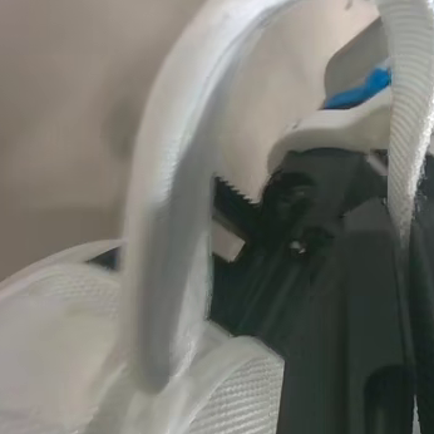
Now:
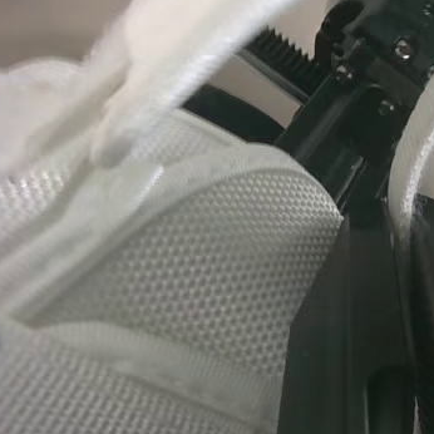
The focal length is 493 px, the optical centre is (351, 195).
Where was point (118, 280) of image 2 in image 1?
out of view
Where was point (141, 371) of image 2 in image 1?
out of view
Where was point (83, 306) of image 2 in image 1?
out of view
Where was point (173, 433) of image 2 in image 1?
out of view
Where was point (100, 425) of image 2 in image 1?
out of view
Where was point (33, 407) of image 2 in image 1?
out of view
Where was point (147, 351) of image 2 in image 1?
out of view
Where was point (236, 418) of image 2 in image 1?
out of view
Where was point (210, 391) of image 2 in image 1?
out of view
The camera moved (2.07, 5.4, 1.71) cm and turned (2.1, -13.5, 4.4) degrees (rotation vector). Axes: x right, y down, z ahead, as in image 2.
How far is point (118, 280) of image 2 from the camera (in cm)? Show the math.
In image 1: out of view, so can't triangulate
Depth by eye ≈ 7.1 cm
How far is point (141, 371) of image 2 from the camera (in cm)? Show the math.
In image 1: out of view, so can't triangulate
Depth by eye ≈ 6.9 cm
